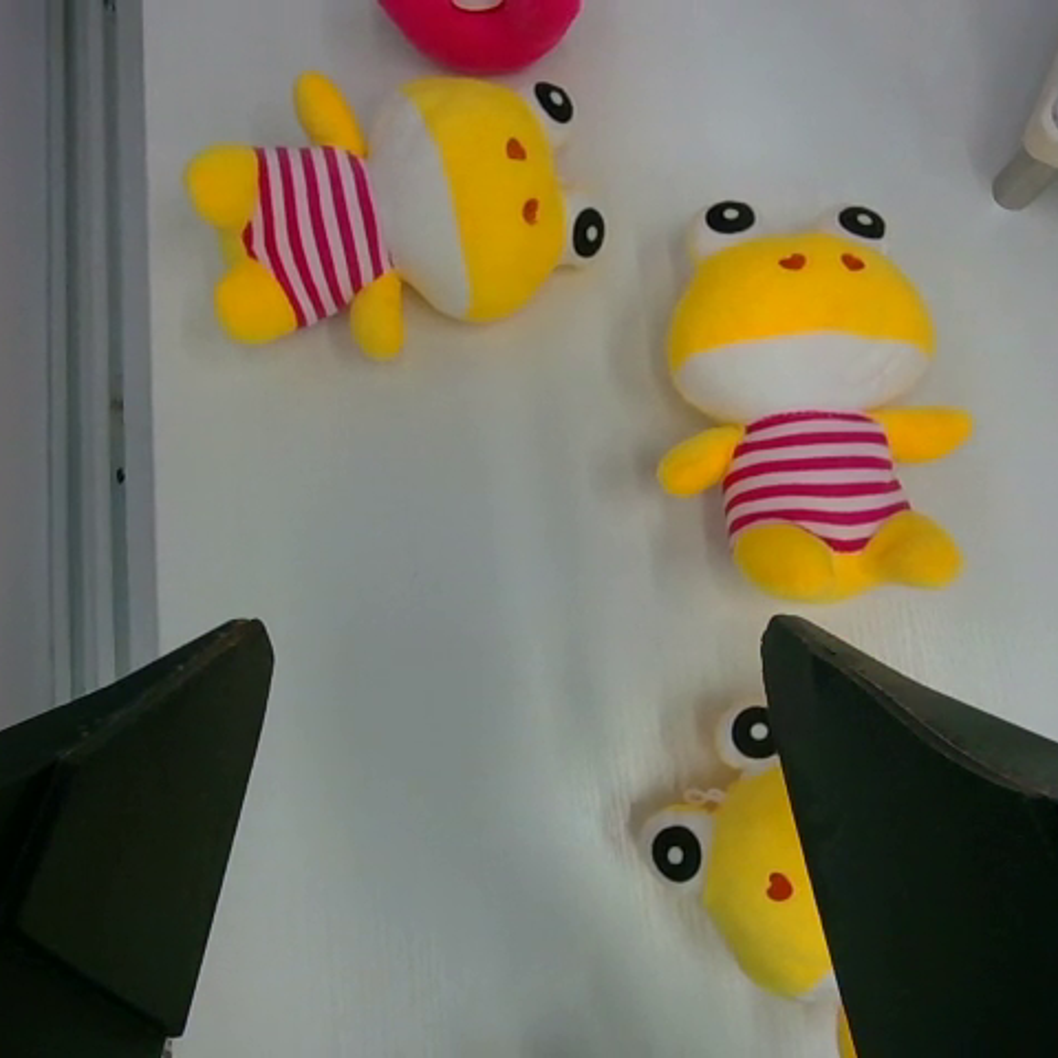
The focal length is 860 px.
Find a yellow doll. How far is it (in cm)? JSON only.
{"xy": [444, 203], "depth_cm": 40.2}
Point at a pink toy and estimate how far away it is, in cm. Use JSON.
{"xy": [483, 38], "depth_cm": 45.9}
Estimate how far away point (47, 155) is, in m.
0.53
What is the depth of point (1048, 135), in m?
0.42
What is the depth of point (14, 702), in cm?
44.2
